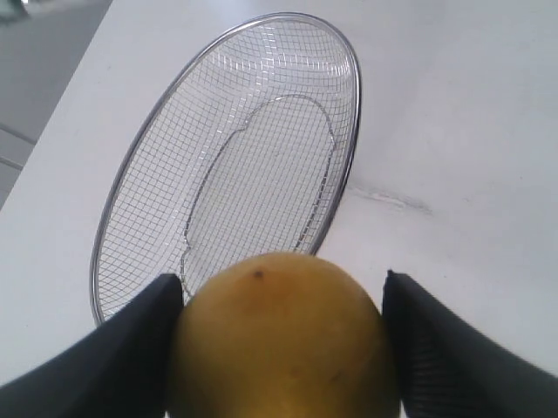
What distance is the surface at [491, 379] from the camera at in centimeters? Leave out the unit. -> 6.9
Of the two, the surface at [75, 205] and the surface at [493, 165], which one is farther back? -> surface at [75, 205]
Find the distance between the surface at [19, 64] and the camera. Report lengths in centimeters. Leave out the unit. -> 89.4
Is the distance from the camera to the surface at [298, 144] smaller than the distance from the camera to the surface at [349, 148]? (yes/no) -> no
